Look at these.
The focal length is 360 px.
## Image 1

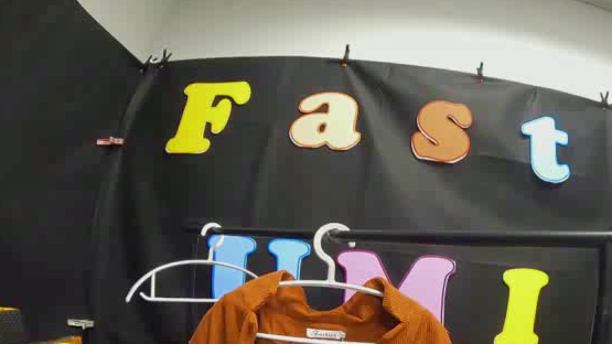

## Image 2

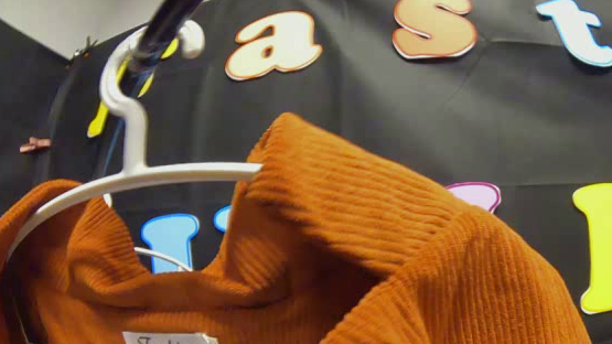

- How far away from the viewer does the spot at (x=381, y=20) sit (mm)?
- 793 mm
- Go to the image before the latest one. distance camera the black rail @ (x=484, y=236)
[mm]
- 335 mm
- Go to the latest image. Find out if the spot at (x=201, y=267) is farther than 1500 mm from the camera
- no
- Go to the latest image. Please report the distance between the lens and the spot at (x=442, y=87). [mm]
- 685 mm
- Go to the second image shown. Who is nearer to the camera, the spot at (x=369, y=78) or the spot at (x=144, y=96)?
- the spot at (x=369, y=78)
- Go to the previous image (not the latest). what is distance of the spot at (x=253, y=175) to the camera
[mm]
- 1128 mm
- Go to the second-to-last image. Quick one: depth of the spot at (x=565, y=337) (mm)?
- 787 mm
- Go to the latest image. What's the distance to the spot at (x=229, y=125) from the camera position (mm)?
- 771 mm
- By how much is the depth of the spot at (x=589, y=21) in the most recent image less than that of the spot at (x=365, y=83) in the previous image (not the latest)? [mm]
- 549 mm
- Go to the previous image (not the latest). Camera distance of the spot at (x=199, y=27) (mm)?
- 1845 mm
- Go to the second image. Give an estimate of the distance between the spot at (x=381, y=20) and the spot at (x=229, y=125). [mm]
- 451 mm
